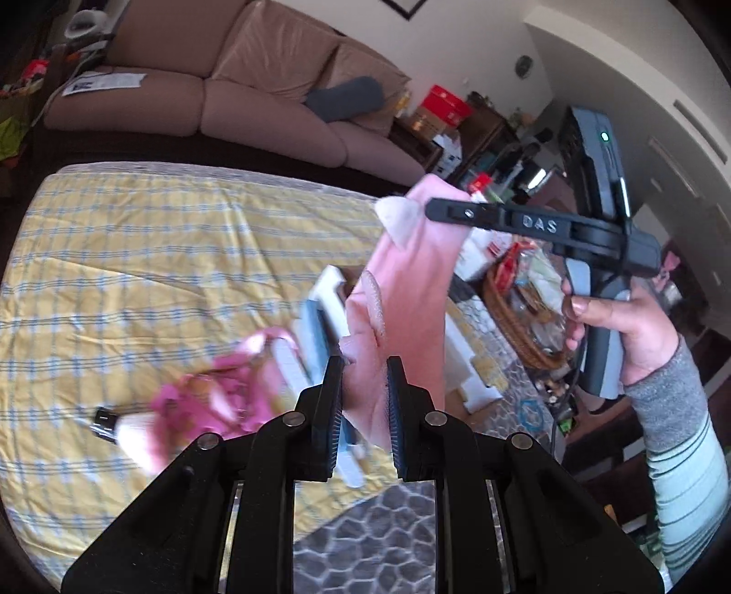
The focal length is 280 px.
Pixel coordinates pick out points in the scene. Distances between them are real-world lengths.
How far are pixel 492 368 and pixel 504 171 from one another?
9.646ft

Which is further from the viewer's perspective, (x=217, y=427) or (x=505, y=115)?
(x=505, y=115)

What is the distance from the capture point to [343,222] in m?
0.536

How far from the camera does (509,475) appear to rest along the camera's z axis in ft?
0.189

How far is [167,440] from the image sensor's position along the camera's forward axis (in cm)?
14.7

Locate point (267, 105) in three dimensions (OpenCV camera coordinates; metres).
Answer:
(-0.363, -0.718, 0.853)

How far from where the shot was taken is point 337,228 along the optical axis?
512 millimetres

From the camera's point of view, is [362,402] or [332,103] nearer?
[362,402]

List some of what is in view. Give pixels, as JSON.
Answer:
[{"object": "black cap", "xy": [105, 424]}]

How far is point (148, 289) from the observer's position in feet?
0.745

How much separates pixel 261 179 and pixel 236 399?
423 millimetres

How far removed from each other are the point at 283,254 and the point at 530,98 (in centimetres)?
376.2

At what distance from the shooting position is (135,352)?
18.6 cm

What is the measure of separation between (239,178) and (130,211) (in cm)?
22.4

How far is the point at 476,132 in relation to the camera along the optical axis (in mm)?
2054

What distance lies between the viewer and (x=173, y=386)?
0.185m

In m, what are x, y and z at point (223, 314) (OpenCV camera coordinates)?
(-0.147, 0.020, 0.269)

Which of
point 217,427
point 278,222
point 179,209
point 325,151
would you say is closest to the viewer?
point 217,427
